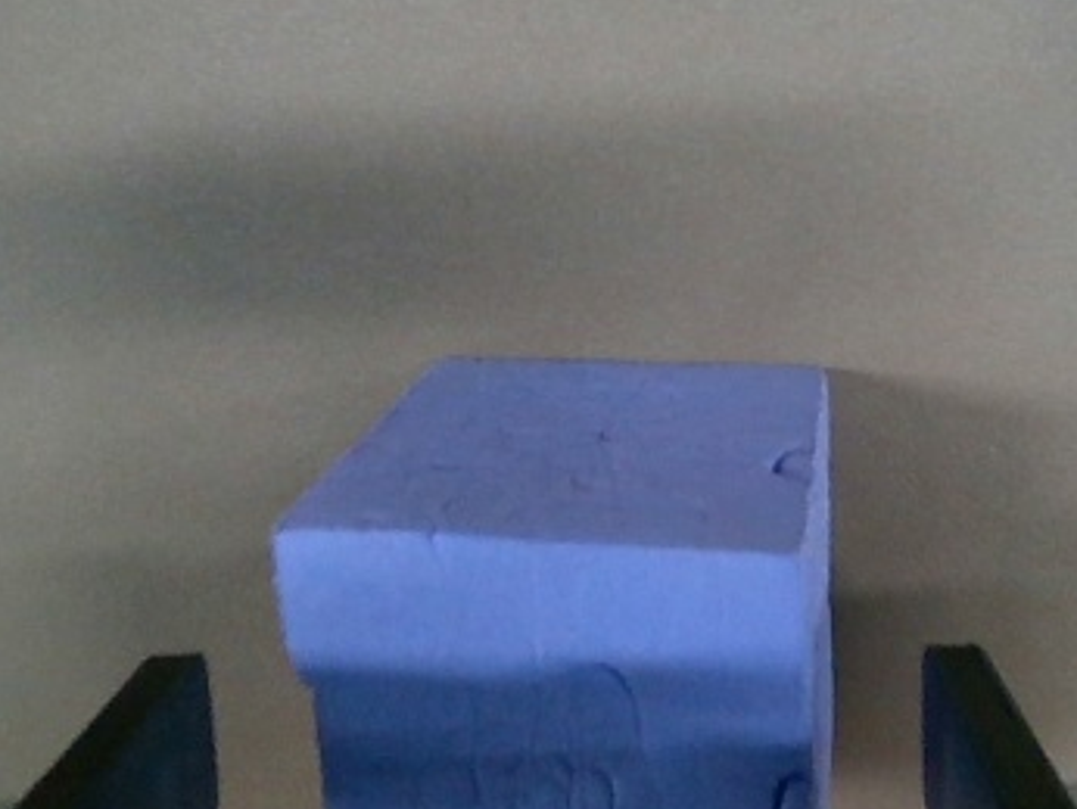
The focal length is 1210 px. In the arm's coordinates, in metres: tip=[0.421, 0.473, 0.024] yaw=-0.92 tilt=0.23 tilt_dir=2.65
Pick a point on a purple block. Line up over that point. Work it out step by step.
Purple block: pixel (571, 692)
Spot straight below the gripper: (571, 664)
Gap right in the picture ≈ 0.010 m
Gap up in the picture ≈ 0.019 m, after correcting for the viewing angle (in raw pixels, the point is below the landing spot)
Picture right, in the arm's axes = (cos(yaw), sin(yaw)) = (cos(-0.92), sin(-0.92)) = (0.606, -0.796)
Picture up, in the arm's axes = (-sin(yaw), cos(yaw)) = (0.796, 0.606)
Move = gap right × picture right + gap up × picture up = 0.010 × (0.606, -0.796) + 0.019 × (0.796, 0.606) = (0.021, 0.004) m
Goal = tip + move = (0.421, 0.473) + (0.021, 0.004) = (0.442, 0.477) m
Distance to move = √(0.021² + 0.004²) = 0.021 m
Lined up already (within 0.02 m)? 0.021 ≥ 0.02, so no
